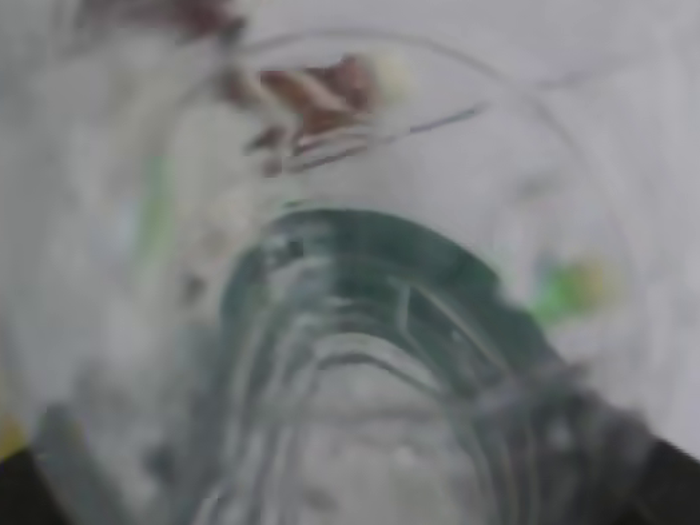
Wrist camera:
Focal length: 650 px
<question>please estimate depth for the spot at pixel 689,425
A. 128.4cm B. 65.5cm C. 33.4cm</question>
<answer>C.</answer>
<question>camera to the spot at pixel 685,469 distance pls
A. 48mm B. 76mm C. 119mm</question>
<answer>B.</answer>
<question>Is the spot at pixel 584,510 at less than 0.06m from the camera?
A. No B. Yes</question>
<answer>A.</answer>
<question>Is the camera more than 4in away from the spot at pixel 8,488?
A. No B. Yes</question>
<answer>A.</answer>
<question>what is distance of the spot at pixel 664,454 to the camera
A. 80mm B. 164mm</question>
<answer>A.</answer>
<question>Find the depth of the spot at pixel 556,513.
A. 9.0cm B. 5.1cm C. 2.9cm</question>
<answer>A.</answer>
